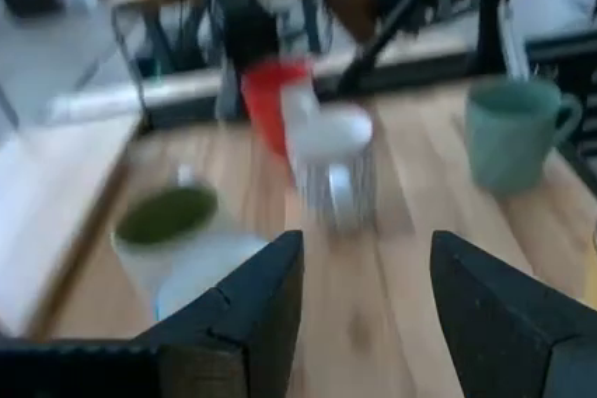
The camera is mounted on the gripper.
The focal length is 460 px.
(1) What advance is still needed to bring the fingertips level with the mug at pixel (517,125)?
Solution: roughly 0.304 metres
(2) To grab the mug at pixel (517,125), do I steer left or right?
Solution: right
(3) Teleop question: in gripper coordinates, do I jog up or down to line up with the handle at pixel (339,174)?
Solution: down
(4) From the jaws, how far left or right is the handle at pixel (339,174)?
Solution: left by 0.005 metres
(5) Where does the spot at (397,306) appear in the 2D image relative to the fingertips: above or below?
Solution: below
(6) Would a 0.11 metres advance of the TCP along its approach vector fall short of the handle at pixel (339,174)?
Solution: yes
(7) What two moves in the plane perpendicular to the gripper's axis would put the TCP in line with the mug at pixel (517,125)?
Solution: right by 0.156 metres, down by 0.043 metres
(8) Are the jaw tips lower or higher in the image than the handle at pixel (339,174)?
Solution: lower
